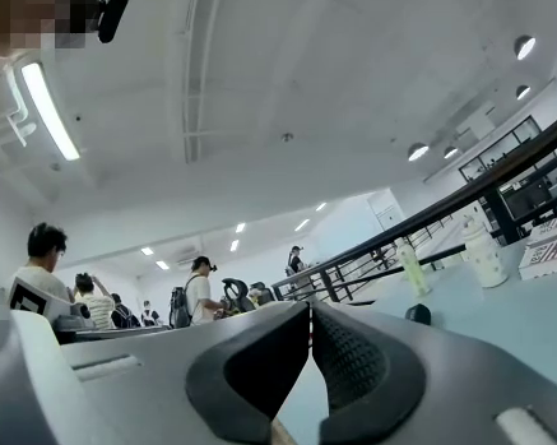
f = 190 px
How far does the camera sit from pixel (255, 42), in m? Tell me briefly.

Along the camera's viewing axis, pixel (255, 42) is 1.911 metres out.

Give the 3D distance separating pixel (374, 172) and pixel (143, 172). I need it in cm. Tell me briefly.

The vector from pixel (374, 172) to pixel (143, 172) has a length of 529.7 centimetres.

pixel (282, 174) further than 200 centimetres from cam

Yes

